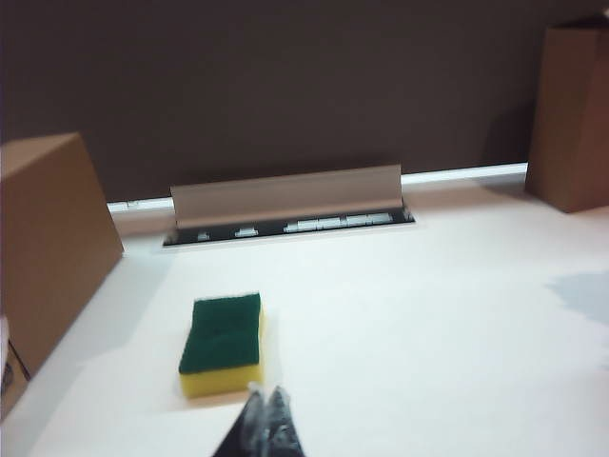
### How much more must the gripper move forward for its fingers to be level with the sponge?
about 19.6 cm

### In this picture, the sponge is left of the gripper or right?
left

